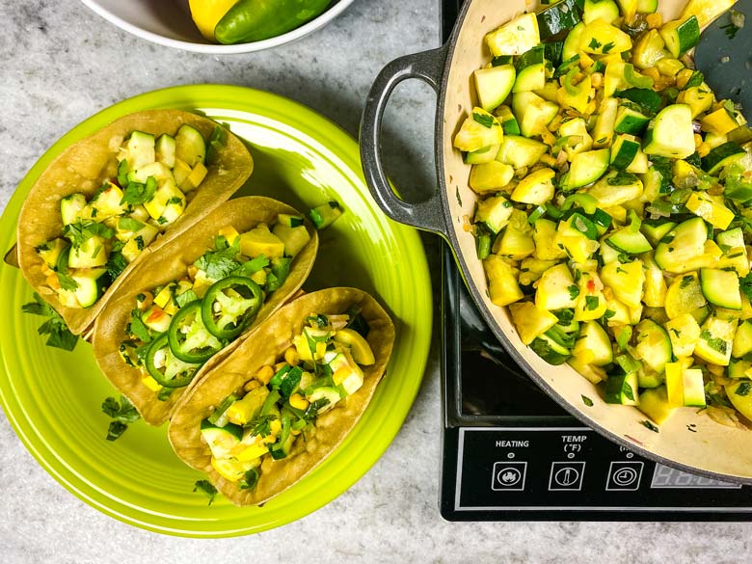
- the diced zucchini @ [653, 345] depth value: 50 centimeters.
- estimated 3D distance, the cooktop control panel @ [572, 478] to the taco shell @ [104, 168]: 33 centimeters.
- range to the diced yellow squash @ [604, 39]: 51 centimeters.
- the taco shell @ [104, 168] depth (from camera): 57 centimeters.
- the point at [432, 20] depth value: 61 centimeters.
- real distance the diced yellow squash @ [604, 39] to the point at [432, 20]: 14 centimeters.
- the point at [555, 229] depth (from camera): 51 centimeters.
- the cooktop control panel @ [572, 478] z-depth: 57 centimeters.
